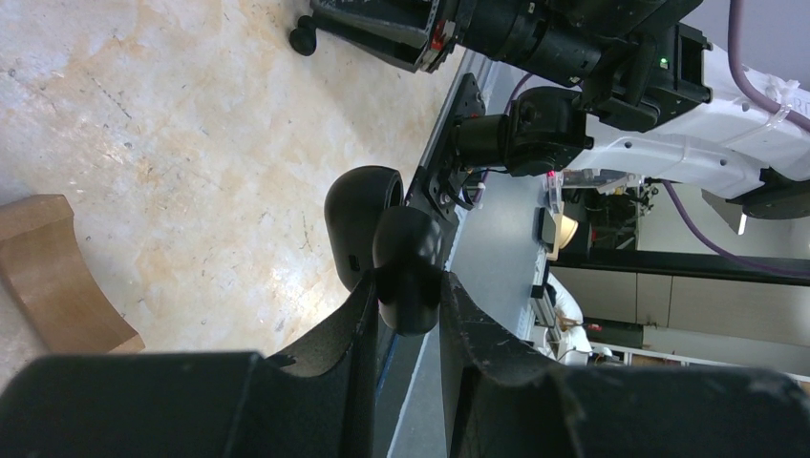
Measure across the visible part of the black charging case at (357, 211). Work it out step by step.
True size ~ 4.0 cm
Opposite edges: (335, 265), (377, 166)
Size in the image = sqrt((377 - 335)**2 + (265 - 166)**2) = 108 px
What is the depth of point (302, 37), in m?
0.284
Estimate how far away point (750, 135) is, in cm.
35.3
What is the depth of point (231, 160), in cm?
25.0
